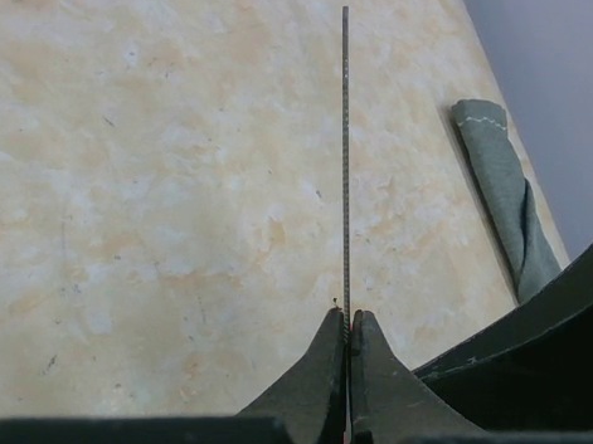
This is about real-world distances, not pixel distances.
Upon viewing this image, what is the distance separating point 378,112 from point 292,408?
45.2 cm

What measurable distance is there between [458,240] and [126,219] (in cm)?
31.6

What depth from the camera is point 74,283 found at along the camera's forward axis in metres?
0.291

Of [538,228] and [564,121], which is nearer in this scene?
[538,228]

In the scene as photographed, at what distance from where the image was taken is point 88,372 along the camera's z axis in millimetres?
277

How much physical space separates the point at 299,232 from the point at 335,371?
0.973ft

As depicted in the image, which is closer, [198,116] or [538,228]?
[198,116]

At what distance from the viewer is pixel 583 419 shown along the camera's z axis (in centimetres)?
14.0

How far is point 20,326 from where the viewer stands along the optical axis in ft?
0.880

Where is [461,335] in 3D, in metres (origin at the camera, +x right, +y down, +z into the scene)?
(0.145, 0.100, 0.462)

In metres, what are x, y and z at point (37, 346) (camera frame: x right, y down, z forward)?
(-0.123, 0.060, 0.269)

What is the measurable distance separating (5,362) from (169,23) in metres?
0.249

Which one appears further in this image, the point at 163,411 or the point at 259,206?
the point at 259,206

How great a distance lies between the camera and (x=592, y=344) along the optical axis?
0.128 metres

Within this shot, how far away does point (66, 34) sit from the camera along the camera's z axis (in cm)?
34.3

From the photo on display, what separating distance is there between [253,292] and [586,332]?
9.72 inches

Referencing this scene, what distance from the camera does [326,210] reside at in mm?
420

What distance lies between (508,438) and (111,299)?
0.952 ft

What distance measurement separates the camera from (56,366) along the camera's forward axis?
0.270m

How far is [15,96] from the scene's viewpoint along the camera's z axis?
311 mm

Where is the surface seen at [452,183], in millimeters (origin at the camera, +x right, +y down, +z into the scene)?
(158, -39, 541)

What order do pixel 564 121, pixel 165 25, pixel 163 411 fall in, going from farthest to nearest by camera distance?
pixel 564 121 → pixel 165 25 → pixel 163 411

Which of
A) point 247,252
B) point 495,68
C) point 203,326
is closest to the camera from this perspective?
point 203,326
